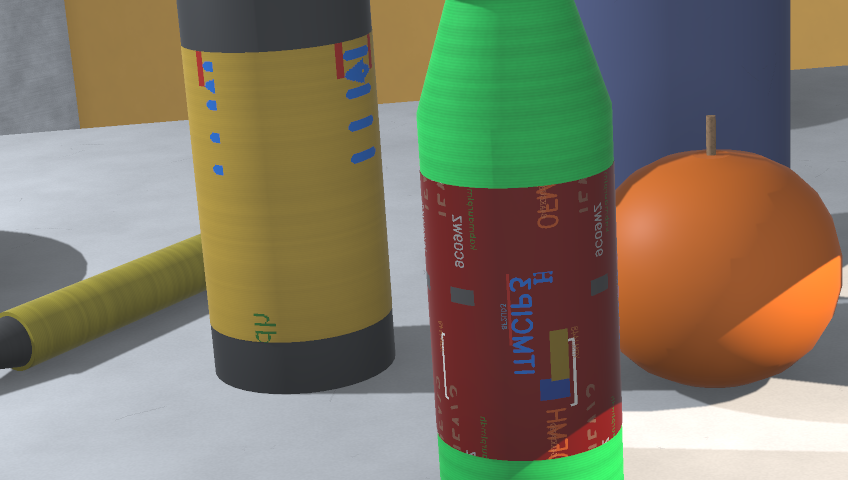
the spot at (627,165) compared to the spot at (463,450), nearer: The spot at (463,450)
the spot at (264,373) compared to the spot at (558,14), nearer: The spot at (558,14)
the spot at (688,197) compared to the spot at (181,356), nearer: The spot at (688,197)
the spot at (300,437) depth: 41cm
